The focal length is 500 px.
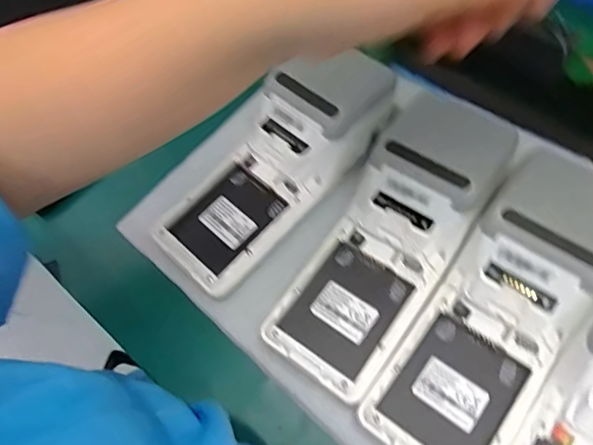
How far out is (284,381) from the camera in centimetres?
32.8

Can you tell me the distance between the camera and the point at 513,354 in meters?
0.299

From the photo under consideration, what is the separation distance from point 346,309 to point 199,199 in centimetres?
14.1

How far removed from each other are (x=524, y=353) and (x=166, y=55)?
257 mm

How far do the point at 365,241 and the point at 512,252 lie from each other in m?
0.095

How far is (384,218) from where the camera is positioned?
32.7 centimetres

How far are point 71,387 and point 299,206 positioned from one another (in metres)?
0.192

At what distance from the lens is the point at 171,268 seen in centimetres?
36.4

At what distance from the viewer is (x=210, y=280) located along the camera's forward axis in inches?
13.91

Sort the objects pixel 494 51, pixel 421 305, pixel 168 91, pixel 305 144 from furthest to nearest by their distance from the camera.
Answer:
pixel 494 51
pixel 305 144
pixel 421 305
pixel 168 91

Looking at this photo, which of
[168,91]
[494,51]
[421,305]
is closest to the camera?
[168,91]

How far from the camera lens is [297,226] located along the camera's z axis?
37.0 cm

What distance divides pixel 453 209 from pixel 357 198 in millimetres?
69

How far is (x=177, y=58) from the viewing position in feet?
0.740

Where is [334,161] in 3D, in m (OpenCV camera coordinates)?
(0.028, -0.044, 0.366)

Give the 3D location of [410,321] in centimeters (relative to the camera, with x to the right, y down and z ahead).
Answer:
(7.3, 6.3, 32.1)

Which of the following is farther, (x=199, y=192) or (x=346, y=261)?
(x=199, y=192)

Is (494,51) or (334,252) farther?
(494,51)

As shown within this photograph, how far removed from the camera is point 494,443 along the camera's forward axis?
28.0 centimetres

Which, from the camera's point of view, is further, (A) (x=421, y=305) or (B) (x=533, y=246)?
(A) (x=421, y=305)

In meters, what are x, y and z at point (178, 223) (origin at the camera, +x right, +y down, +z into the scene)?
(-0.089, 0.001, 0.381)

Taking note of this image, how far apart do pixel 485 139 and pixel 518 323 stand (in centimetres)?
12.1

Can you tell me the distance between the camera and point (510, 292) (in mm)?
292
